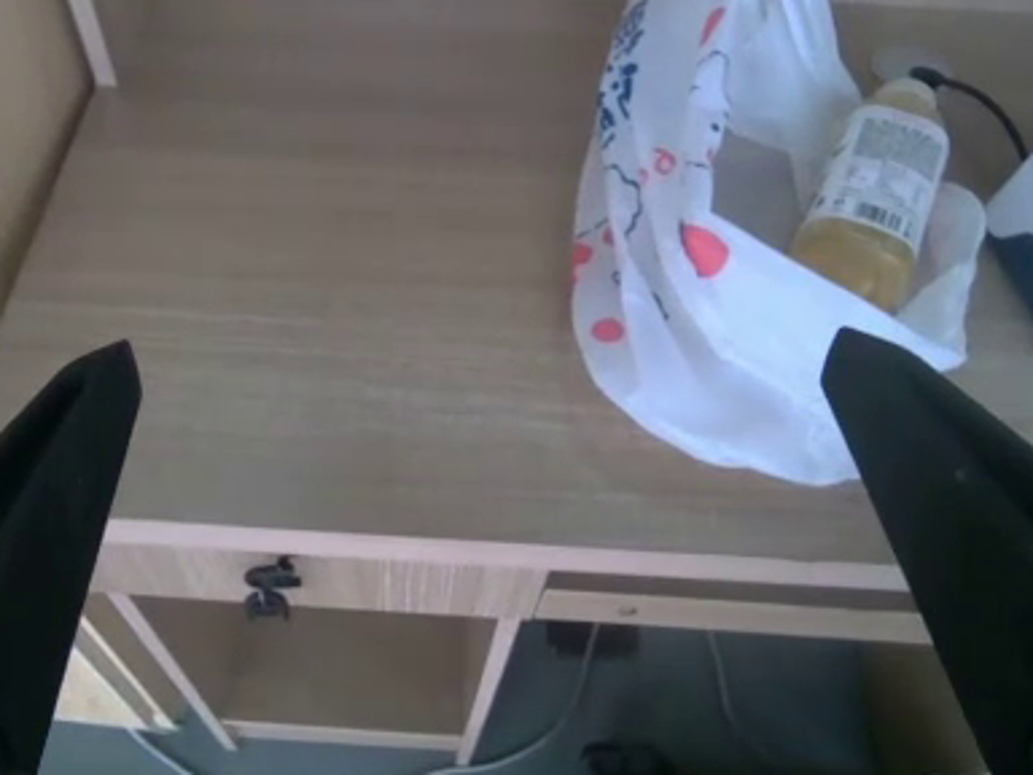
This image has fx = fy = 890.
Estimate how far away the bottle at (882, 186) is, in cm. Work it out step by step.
Physical size ≈ 6.0 cm
Edges: (828, 162), (929, 207)
Size in pixels = √((929 − 828)² + (207 − 162)²) = 111 px
Depth = focal length × physical size ÷ size in pixels = 890 × 6.0 ÷ 111 = 48.1 cm
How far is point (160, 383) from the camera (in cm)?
48.4
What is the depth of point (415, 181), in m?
0.58
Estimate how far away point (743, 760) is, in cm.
107.5
